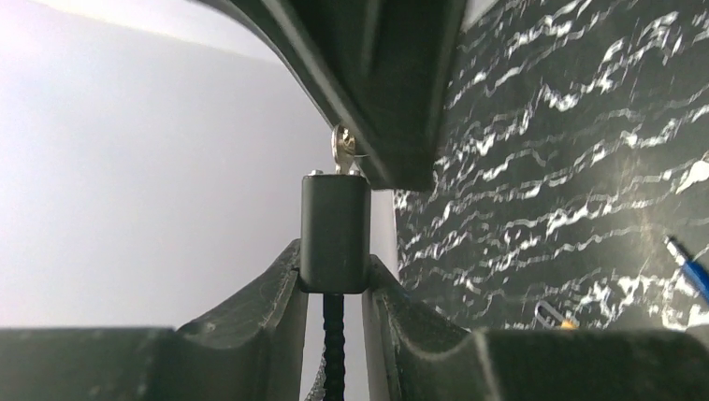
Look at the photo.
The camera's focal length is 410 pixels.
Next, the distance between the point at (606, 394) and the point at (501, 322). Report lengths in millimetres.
~621 millimetres
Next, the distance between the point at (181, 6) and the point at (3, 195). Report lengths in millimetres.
~451 millimetres
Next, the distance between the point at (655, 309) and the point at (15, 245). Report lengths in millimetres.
~859 millimetres
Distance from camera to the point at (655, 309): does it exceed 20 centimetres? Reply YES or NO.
YES
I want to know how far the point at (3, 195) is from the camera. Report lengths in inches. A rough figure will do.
~24 inches
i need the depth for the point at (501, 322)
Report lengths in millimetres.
~596 millimetres
